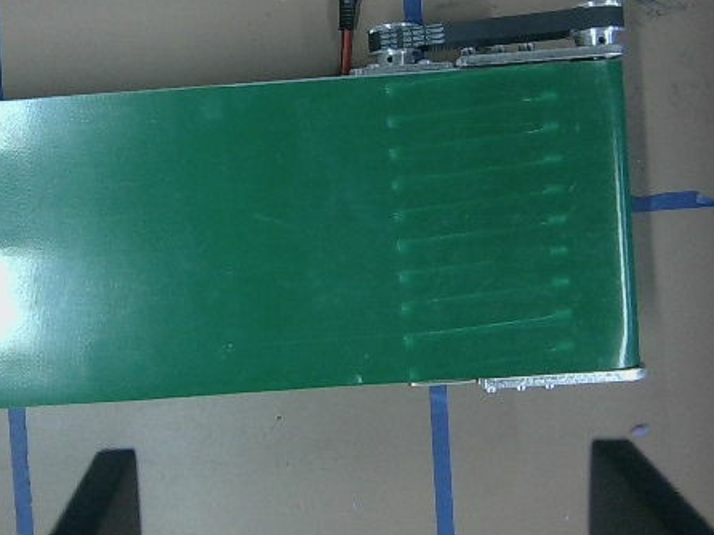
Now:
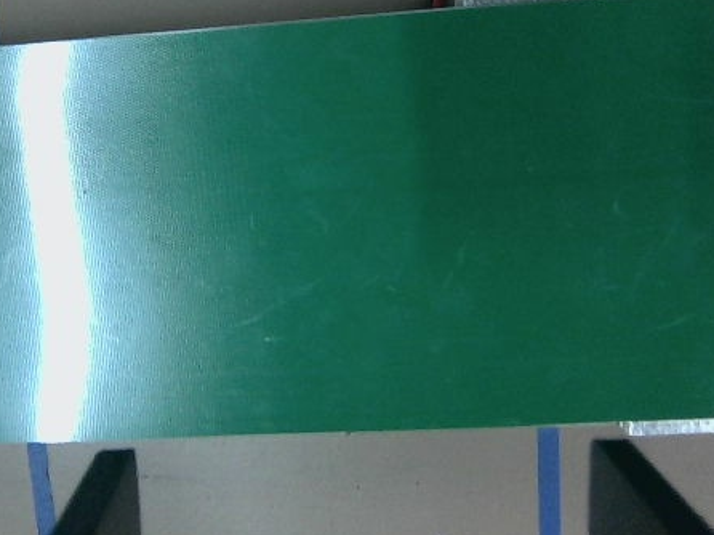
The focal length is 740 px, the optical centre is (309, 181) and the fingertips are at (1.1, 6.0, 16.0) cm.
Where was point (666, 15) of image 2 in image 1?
[495, 82]
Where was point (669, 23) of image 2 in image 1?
[498, 87]
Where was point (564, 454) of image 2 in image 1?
[452, 430]
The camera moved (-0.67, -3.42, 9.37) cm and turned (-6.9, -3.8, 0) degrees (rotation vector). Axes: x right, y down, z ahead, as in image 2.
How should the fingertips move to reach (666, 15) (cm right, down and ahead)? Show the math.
In image 1: (495, 82)
Lens distortion: small
With the camera's turn undone = (495, 82) rotated by (6.9, 3.8, 0) degrees = (553, -14)
Disparity in x = 553 - 666 = -113 px
Pixels from centre = 553 - 309 = 244 px
Depth = (focal length · move right - pixels from centre · move ahead) / disparity = (740 · (-0.67) - 244 · 9.37) / (-113) = (-495.8 - 2286.28) / (-113) = -2782.08 / (-113) = 24.6 cm
Right of the camera = (x - centre x) · depth / focal length = (666 - 309) · 24.6 / 740 = 11.9 cm
Down from the camera = (y - centre y) · depth / focal length = (15 - 181) · 24.6 / 740 = -5.5 cm
From the fingertips = (right, down, depth) - fingertips = (11.9, -5.5, 24.6) - (1.1, 6.0, 16.0) = (10.8, -11.5, 8.6) cm
If I closed now, would that point be between the fingertips? no
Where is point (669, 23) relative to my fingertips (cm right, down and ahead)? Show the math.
In image 1: (498, 87)
Lens distortion: small
With the camera's turn undone = (498, 87) rotated by (6.9, 3.8, 0) degrees = (556, -8)
Disparity in x = 556 - 669 = -113 px
Pixels from centre = 556 - 309 = 247 px
Depth = (focal length · move right - pixels from centre · move ahead) / disparity = (740 · (-0.67) - 247 · 9.37) / (-113) = (-495.8 - 2314.39) / (-113) = -2810.19 / (-113) = 24.9 cm
Right of the camera = (x - centre x) · depth / focal length = (669 - 309) · 24.9 / 740 = 12.1 cm
Down from the camera = (y - centre y) · depth / focal length = (23 - 181) · 24.9 / 740 = -5.3 cm
From the fingertips = (right, down, depth) - fingertips = (12.1, -5.3, 24.9) - (1.1, 6.0, 16.0) = (11.0, -11.3, 8.9) cm
If I closed now, would that point be between the fingertips? no
